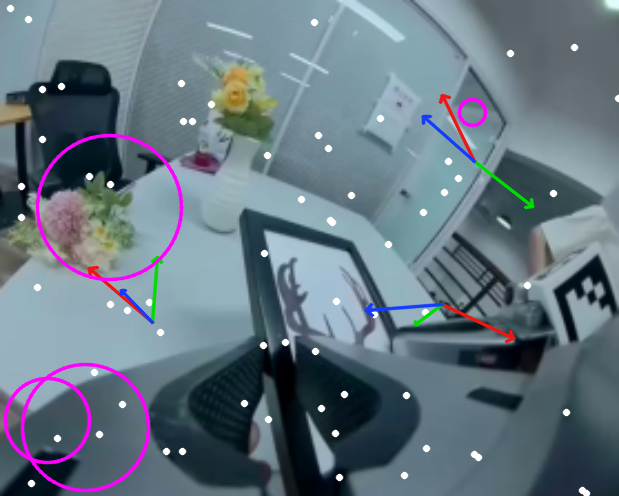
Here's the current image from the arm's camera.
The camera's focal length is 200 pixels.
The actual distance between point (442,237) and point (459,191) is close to 51.4 centimetres.
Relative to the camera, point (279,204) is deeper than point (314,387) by 56.5 centimetres.
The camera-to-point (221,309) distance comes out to 25.3 centimetres.
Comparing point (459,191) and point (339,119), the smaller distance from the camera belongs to point (339,119).
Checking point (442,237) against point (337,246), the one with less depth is point (337,246).
